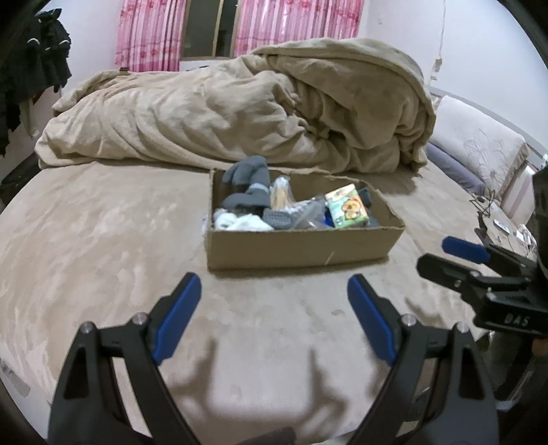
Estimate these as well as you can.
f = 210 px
Please verify whether the lens is less than 100 mm from the spot at pixel (269, 271). Return a boolean.
False
am i right that the rumpled beige duvet at (239, 113) is further from camera than the shallow cardboard box at (298, 244)
Return a boolean.
True
How far off is the tan bed cover at (102, 259) from whoever took this picture? No need to be exact.
202 mm
If I'm looking through this camera, how far away is the spot at pixel (321, 218)? No need to be exact.
273 mm
